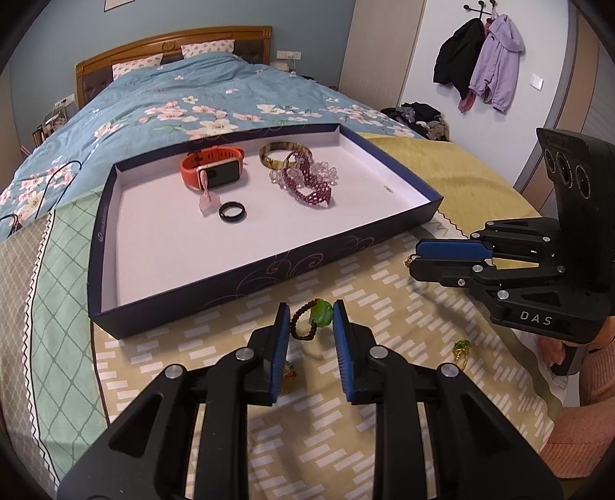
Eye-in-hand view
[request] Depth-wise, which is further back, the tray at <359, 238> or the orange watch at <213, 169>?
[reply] The orange watch, I'd say.
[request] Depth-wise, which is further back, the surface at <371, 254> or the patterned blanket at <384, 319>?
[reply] The surface at <371, 254>, I'd say.
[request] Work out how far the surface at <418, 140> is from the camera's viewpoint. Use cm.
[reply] It's 40.2 cm away.
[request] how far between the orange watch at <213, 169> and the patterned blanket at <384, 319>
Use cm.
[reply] About 18.8 cm, straight-line.
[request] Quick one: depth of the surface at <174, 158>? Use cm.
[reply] Approximately 21.7 cm.
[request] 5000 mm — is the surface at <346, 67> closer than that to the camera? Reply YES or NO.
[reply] YES
